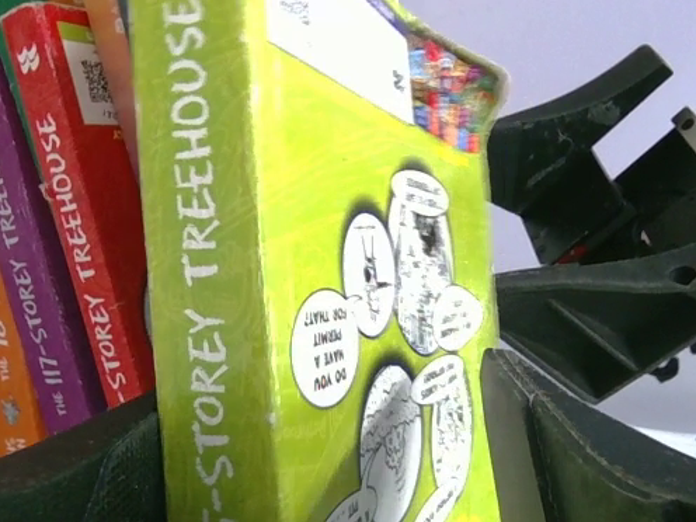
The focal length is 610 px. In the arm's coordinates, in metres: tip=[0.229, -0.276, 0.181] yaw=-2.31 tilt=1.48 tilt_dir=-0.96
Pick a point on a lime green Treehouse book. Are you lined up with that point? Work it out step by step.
Lime green Treehouse book: at (317, 110)
Going straight down, the gripper lands at: (357, 360)
Offset right in the image ~ -0.055 m
Offset up in the image ~ 0.029 m
Image right, in the arm's axes = (cos(yaw), sin(yaw)) = (cos(-2.31), sin(-2.31)) = (-0.674, -0.739)
Image up, in the arm's axes = (-sin(yaw), cos(yaw)) = (0.739, -0.674)
Move = offset right * image right + offset up * image up = -0.055 * (-0.674, -0.739) + 0.029 * (0.739, -0.674) = (0.059, 0.021) m
Goal = tip + move = (0.229, -0.276) + (0.059, 0.021) = (0.288, -0.255) m
Length of the move = sqrt(0.059**2 + 0.021**2) = 0.063 m
Lined up (within 0.02 m)? 0.063 >= 0.02, so no
